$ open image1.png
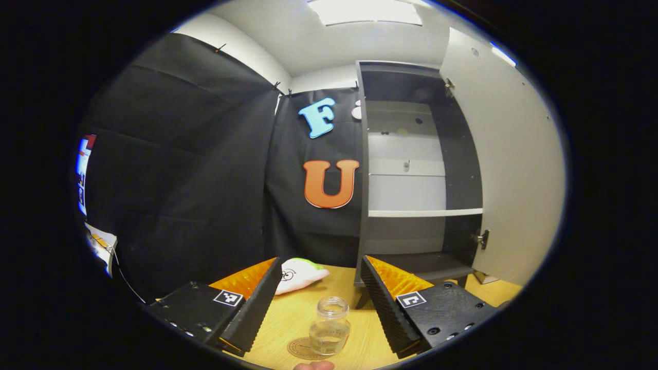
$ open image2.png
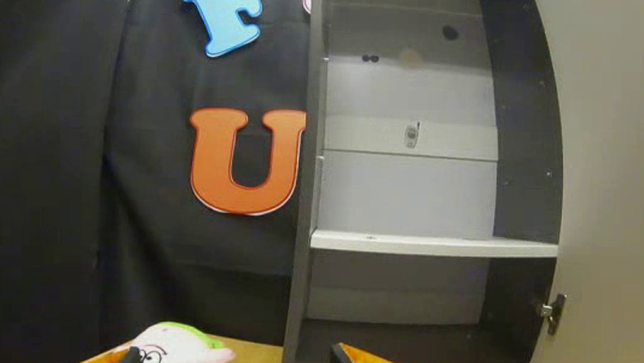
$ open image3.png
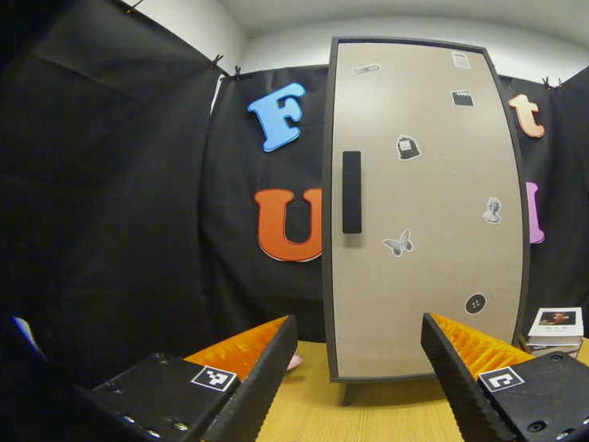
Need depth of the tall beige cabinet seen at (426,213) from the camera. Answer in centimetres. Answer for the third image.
Roughly 35.7 centimetres.
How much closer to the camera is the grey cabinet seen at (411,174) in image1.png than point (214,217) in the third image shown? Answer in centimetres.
37.1 centimetres.
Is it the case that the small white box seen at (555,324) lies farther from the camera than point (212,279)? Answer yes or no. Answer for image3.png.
No.
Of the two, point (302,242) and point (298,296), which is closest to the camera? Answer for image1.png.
Point (298,296).
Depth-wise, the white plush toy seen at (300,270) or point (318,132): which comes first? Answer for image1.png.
The white plush toy seen at (300,270).
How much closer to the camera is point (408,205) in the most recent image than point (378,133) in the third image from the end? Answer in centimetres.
31.0 centimetres.
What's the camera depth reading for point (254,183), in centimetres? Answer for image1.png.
Roughly 89.6 centimetres.
